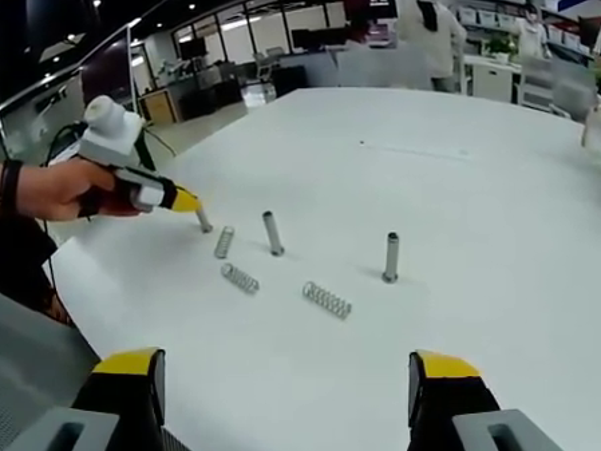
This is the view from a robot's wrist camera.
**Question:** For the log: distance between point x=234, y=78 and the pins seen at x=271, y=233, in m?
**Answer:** 5.598 m

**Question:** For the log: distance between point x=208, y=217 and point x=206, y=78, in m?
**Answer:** 5.379 m

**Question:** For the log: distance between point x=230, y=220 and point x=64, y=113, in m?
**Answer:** 6.430 m

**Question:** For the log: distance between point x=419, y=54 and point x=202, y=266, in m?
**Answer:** 1.349 m

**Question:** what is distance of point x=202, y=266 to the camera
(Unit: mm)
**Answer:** 344 mm

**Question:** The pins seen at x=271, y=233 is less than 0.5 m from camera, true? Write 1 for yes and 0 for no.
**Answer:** 1

